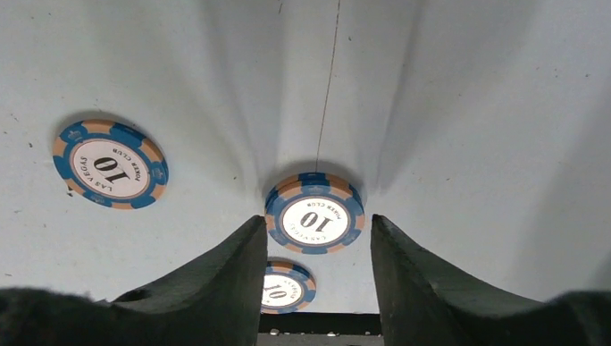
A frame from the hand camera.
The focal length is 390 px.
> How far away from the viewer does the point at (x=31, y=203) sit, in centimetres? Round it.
16 cm
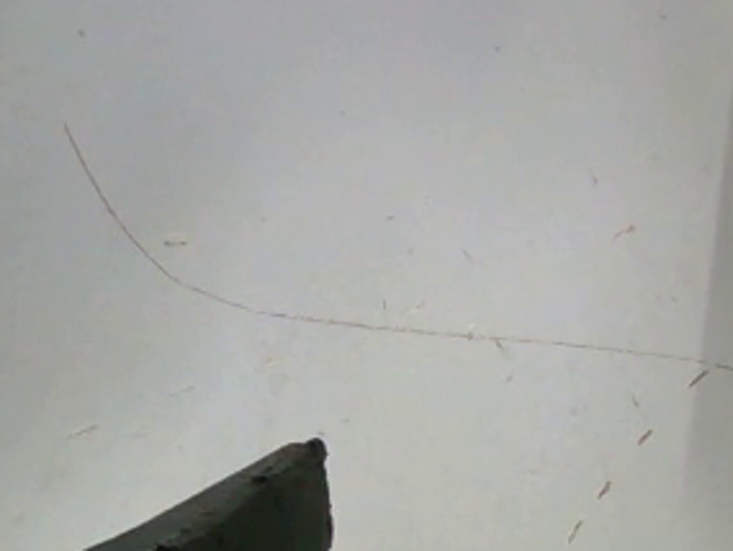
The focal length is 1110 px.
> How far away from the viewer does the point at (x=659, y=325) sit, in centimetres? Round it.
24 cm
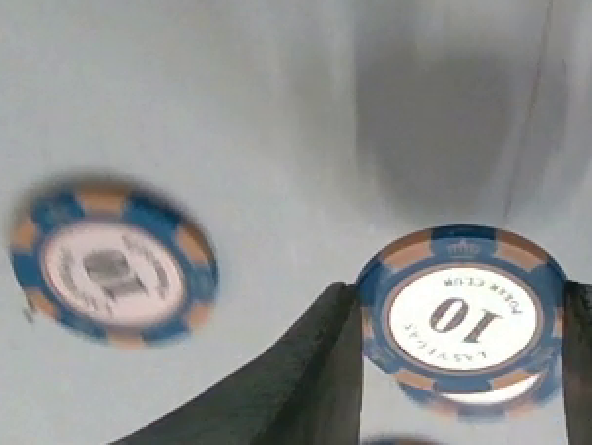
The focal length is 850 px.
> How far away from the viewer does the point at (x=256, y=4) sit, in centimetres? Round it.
14 cm
